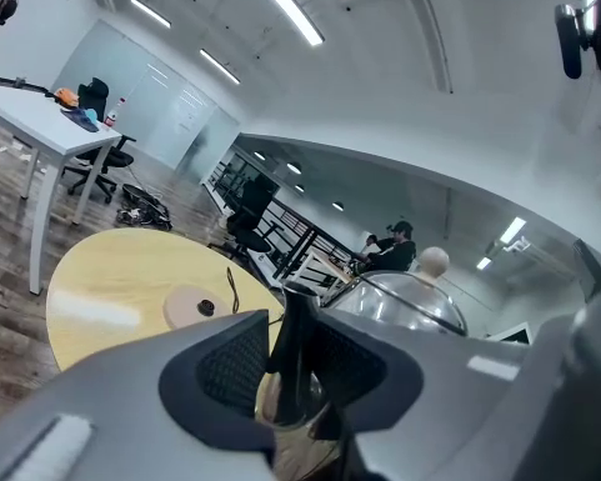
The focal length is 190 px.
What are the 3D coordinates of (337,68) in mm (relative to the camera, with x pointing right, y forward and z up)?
(651, 2321, 2772)

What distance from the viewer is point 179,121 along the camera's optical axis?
3620 millimetres

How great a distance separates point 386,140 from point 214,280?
2.282m

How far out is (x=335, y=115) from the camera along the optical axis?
2.557m

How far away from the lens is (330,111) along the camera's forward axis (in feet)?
8.698

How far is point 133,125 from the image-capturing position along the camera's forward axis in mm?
2971

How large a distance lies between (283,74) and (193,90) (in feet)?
7.535

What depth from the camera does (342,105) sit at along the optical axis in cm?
249.7

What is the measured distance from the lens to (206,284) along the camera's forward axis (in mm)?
443

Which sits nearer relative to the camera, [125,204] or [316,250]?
[125,204]

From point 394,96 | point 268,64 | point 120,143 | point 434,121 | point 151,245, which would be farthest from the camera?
point 268,64

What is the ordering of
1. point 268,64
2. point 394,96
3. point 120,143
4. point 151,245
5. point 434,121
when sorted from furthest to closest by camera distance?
point 268,64
point 394,96
point 434,121
point 120,143
point 151,245

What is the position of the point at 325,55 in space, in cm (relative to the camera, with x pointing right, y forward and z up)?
(44.7, 220.6, 294.6)

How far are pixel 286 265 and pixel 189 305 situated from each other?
201.1 cm

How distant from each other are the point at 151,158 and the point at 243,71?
3215 millimetres

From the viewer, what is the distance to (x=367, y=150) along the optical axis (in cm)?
204.4

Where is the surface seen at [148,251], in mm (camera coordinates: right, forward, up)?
(-356, 368, -34)

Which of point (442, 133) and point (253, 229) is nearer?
point (442, 133)

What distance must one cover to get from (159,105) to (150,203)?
3585mm

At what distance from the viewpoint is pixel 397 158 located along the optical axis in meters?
1.780

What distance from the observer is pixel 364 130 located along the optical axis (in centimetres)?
215.6

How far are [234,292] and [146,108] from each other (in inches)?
207.66

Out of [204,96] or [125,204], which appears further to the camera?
[204,96]
